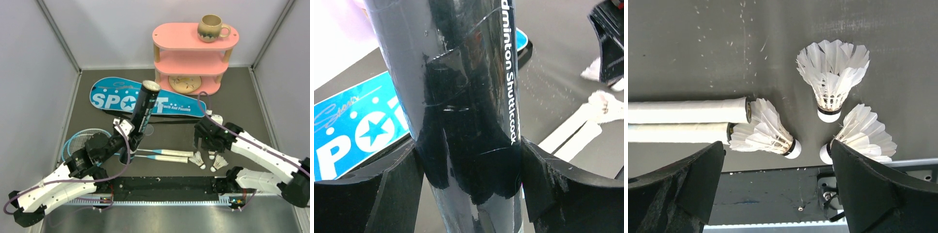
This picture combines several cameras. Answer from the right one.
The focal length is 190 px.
Q: Need depth of the white racket handles at pixel x=686, y=109 from the camera. (in cm) Round it.
A: 22
Q: What's the depth to the spot at x=658, y=166 in cm? Round it.
A: 29
Q: Camera distance of the spot at x=634, y=84 in cm? Round it.
A: 23
Q: How far does the camera sit from the spot at x=631, y=118 in cm? Round it.
A: 23
Q: How far off is the spot at x=874, y=11 from the white racket handles at pixel x=686, y=109 in cm? Round it.
A: 22
Q: What's the range from the camera to the spot at x=667, y=124 in cm? Round it.
A: 24
Q: Depth reading at the spot at x=649, y=80 in cm? Round it.
A: 23
Q: What's the as-the-crow-flies distance from the spot at x=649, y=80 to the spot at x=658, y=166 in cm? Round it.
A: 14
